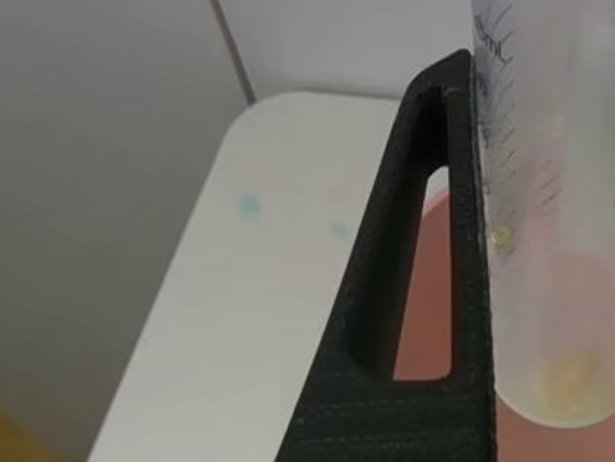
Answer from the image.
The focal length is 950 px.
i need the depth for the point at column 307, row 319
Give it in m. Just the number.

0.373

How far back from the lens is the point at column 317, row 154? Give it in m. Just the number.

0.410

I need the depth offset of the point at column 170, row 95 relative to the point at column 233, row 453, please. Give it in m. Just the number.

0.107

How far is the point at column 152, row 11 from me, looking through this camera? Give it in m. Just the number.

0.407

How far would I have to move to get from the point at column 90, row 316 to the point at column 233, row 453 in a straight line? Give it in m. Just the number.

0.414

Guess how far the point at column 42, row 37 is from the lens. Give it in m. Just the number.

0.449

I need the actual distance from the point at column 170, row 95 to the point at column 307, row 319, not the on-screen one. Give it in m. Just the number.

0.145

